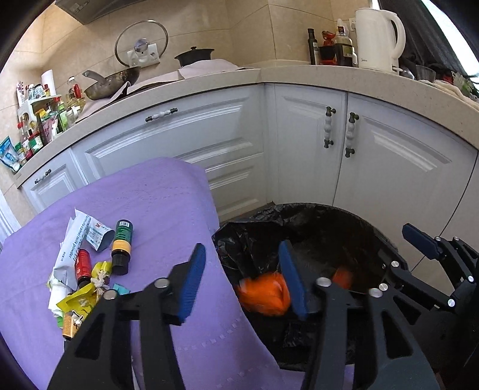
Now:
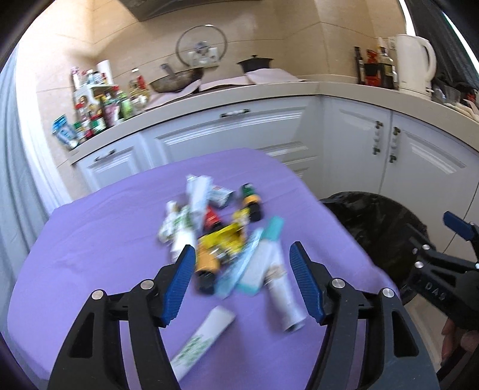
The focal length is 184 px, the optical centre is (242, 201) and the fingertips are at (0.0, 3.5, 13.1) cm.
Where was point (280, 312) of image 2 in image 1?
out of view
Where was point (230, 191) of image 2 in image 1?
[107, 230]
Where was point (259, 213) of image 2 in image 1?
[125, 264]
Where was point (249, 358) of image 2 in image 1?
out of view
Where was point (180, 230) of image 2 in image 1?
[54, 285]
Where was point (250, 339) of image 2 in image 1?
out of view
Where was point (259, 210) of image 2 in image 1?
[128, 259]
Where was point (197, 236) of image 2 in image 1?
[67, 292]
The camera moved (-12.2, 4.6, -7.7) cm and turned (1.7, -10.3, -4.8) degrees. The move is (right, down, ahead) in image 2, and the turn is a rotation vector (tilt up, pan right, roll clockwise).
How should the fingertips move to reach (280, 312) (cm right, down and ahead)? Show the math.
Match in image 1: out of view, so can't triangulate
Depth by eye ≈ 13.8 cm
Right of the camera ≈ 3.4 cm
Down from the camera ≈ 9.7 cm
From the fingertips = (right, down, depth) − fingertips = (3.4, 9.7, 13.8) − (0.0, 3.5, 13.1) = (3.4, 6.2, 0.7) cm
Is that point where the fingertips would close? no
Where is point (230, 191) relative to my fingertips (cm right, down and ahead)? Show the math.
Match in image 1: (107, 230)
Lens distortion: too large to triangulate
Depth by eye ≈ 30.0 cm
Right of the camera ≈ -1.8 cm
Down from the camera ≈ -1.7 cm
From the fingertips = (right, down, depth) − fingertips = (-1.8, -1.7, 30.0) − (0.0, 3.5, 13.1) = (-1.8, -5.2, 16.9) cm
Is that point where the fingertips would close? no
